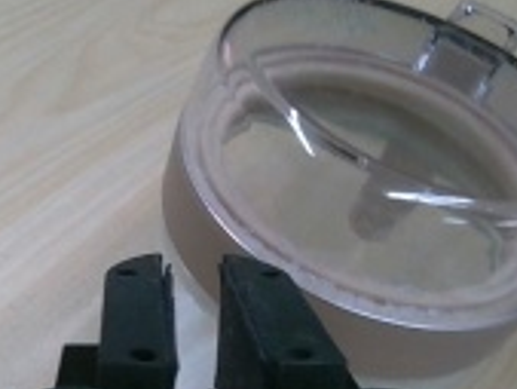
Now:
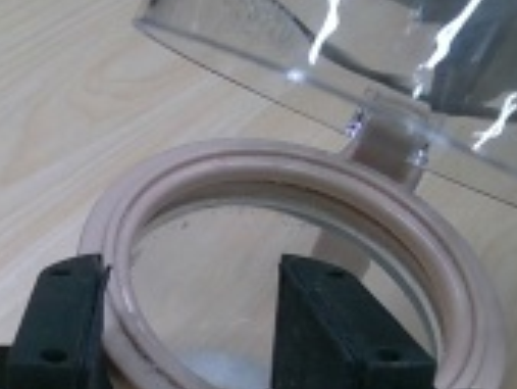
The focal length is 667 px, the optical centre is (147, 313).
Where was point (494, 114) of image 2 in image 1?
moved
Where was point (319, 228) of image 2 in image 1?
[386, 142]
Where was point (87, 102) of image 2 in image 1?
[138, 42]
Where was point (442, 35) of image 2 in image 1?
moved
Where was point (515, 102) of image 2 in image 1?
moved
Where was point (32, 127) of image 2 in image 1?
[85, 61]
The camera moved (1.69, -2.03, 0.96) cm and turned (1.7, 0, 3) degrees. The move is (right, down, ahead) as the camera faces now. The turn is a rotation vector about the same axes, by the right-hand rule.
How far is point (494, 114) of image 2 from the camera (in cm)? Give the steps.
Same point in image 1: it moved, so can't triangulate
Estimated depth ≈ 11.5 cm
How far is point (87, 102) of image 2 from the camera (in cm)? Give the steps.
Same point in image 1: (138, 42)
Lens distortion: small
Corrected for the turn = (138, 42) rotated by (-1.7, 0, -3) degrees = (125, 66)
Disparity in x = 125 - 87 = 38 px
Pixels from centre = 125 - 147 = -22 px
Depth = (focal length * move right - pixels from centre * move ahead) / disparity = (667 * 1.69 - (-22) * 0.96) / 38 = (1127.23 - (-21.12)) / 38 = 1148.35 / 38 = 30.2 cm
